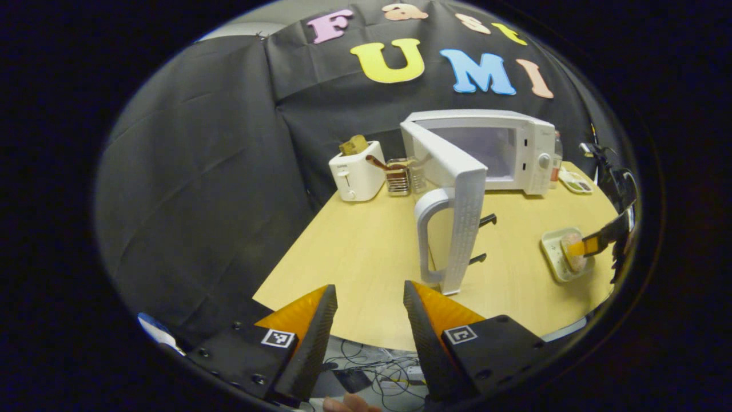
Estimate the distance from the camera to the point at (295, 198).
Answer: 93.0cm
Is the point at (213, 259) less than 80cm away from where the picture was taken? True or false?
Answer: true
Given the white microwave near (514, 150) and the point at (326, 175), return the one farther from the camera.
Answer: the point at (326, 175)
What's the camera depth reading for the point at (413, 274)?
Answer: 32.4cm
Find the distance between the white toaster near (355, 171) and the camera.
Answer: 53.3cm
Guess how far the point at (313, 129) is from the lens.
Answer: 88.2cm
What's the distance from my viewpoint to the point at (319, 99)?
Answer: 76.7cm
